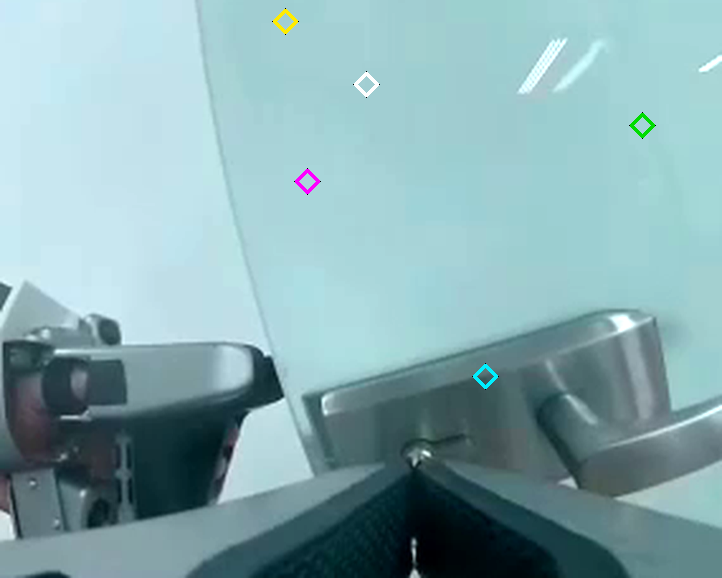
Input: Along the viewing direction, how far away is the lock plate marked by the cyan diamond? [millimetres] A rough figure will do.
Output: 158mm
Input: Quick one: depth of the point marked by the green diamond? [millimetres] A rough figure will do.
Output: 145mm
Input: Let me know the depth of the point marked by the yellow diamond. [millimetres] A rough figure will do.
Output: 170mm
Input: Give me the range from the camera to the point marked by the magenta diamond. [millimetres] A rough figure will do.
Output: 176mm
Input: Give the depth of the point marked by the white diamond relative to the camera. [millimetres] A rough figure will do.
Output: 168mm
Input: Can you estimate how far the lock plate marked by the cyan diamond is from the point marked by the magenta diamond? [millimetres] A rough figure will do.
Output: 120mm
